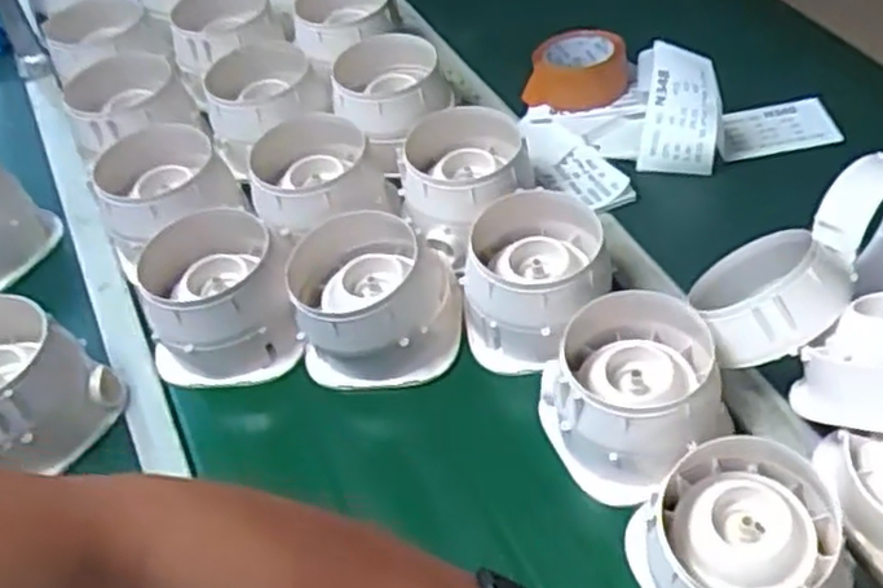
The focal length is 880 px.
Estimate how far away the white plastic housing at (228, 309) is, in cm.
78.3
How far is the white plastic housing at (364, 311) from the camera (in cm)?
77.6
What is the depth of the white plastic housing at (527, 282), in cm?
79.6
